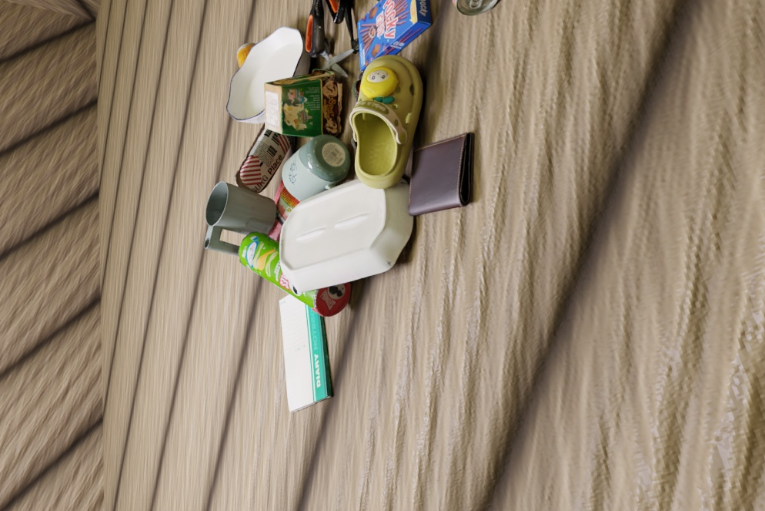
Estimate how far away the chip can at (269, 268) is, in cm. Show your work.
Edge pixels: (240, 244), (346, 305)
True span across the view ~ 20.5 cm
Span in the image = sqrt((346 - 240)**2 + (305 - 244)**2) = 122 px
Focal length ~ 710 px
Depth = focal length * true span / span in the image = 710 * 20.5 / 122 = 119.3 cm
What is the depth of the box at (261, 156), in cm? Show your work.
Edge pixels: (279, 133), (247, 189)
True span across the view ~ 11.9 cm
Span in the image = sqrt((279 - 247)**2 + (189 - 133)**2) = 64 px
Depth = focal length * true span / span in the image = 710 * 11.9 / 64 = 132.0 cm
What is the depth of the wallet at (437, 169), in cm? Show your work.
Edge pixels: (472, 133), (410, 214)
True span across the view ~ 13.4 cm
Span in the image = sqrt((472 - 410)**2 + (214 - 133)**2) = 102 px
Depth = focal length * true span / span in the image = 710 * 13.4 / 102 = 93.3 cm
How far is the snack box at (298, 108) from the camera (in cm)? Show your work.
Edge pixels: (264, 104), (342, 104)
True span across the view ~ 13.1 cm
Span in the image = 342 - 264 = 78 px
Depth = focal length * true span / span in the image = 710 * 13.1 / 78 = 119.2 cm
